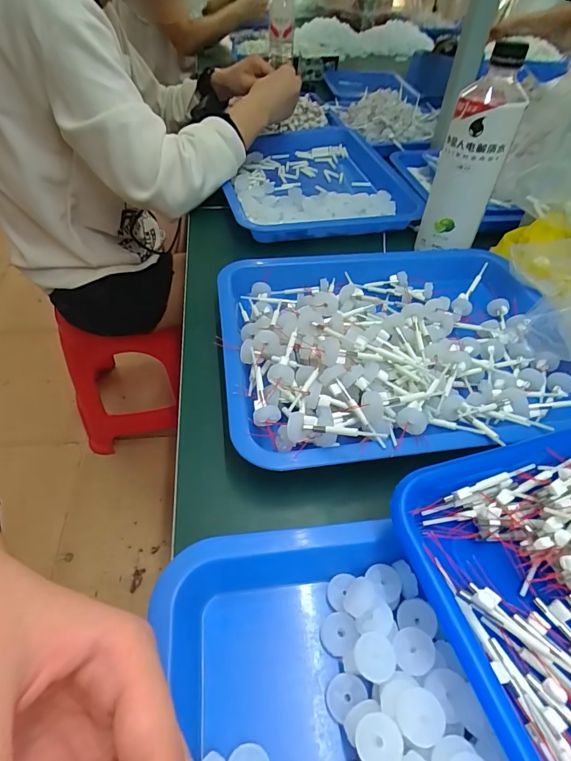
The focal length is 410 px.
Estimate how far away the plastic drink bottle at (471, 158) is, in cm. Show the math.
Edges: (516, 41), (434, 248)
Real size ≈ 23.8 cm
Size in the image = √((516 − 434)² + (248 − 41)²) = 223 px
Distance = focal length × real size ÷ size in the image = 410 × 23.8 ÷ 223 = 43.8 cm
